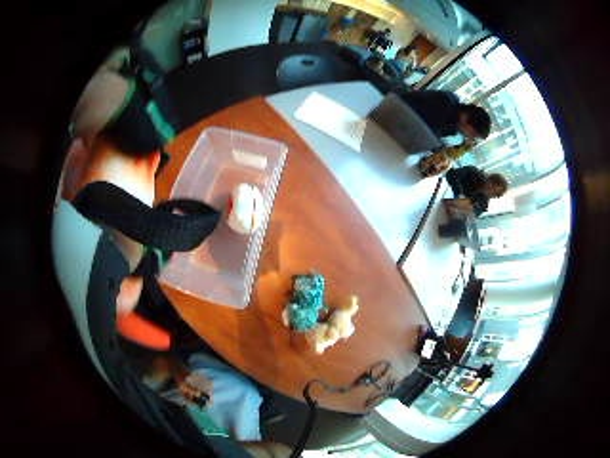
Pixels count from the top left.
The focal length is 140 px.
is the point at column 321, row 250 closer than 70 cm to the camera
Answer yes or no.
yes
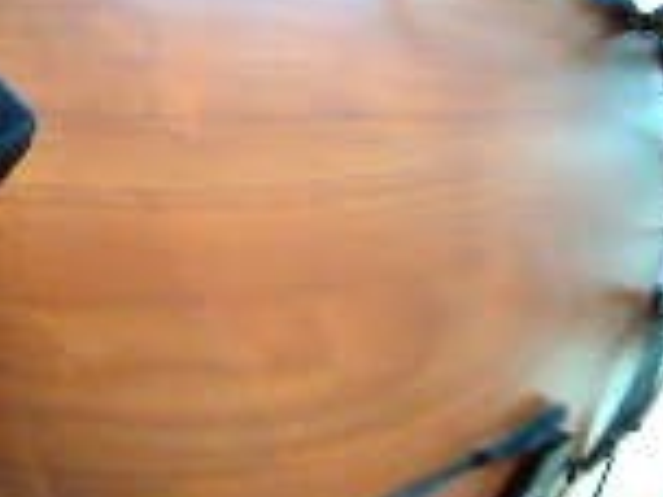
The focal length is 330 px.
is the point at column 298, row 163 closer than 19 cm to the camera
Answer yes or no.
yes
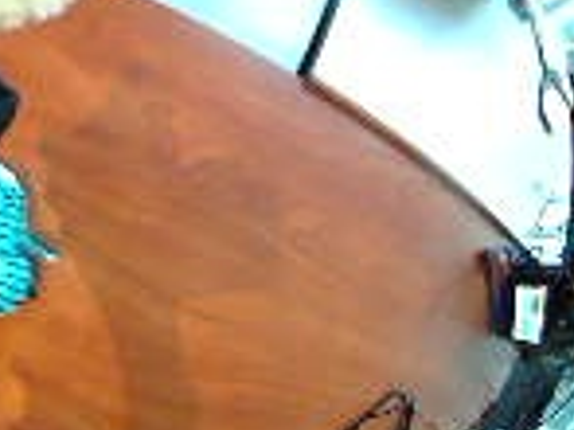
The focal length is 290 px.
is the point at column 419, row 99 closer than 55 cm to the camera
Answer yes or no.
yes
